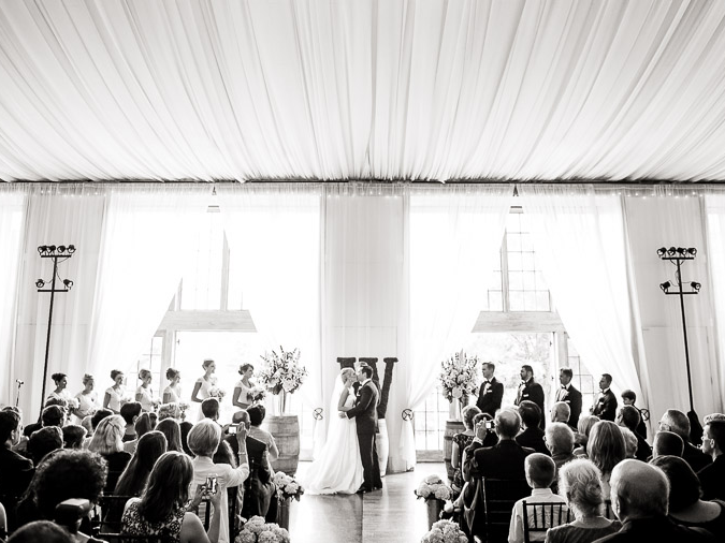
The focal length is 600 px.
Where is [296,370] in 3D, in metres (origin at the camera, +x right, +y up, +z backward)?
(-0.94, -1.43, -8.65)

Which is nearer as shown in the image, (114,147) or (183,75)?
(183,75)

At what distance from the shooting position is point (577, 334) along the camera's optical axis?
9.37 m

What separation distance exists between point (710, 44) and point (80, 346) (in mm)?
9095

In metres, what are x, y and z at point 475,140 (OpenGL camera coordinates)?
(1.46, 1.71, -7.84)

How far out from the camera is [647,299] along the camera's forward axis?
31.3ft

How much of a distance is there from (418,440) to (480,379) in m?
1.51

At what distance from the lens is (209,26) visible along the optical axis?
5.13 meters

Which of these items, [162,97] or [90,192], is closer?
[162,97]

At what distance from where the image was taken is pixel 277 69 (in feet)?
19.4

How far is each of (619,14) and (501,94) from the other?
64.9 inches

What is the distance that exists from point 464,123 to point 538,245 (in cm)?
315

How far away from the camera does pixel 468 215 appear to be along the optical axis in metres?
9.69

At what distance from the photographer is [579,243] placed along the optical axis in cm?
961

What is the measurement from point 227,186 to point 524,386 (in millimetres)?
5548

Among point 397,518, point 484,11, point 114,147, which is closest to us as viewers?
point 484,11

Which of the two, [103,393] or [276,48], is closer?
[276,48]

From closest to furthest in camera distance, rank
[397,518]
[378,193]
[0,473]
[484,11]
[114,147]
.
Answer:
[0,473]
[484,11]
[397,518]
[114,147]
[378,193]

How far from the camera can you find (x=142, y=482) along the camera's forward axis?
3.22 metres

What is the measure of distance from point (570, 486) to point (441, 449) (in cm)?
716

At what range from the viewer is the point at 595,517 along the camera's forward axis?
8.25ft

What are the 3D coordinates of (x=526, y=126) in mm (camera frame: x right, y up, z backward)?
(1993, 1767, -7321)

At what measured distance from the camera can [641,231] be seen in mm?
9701
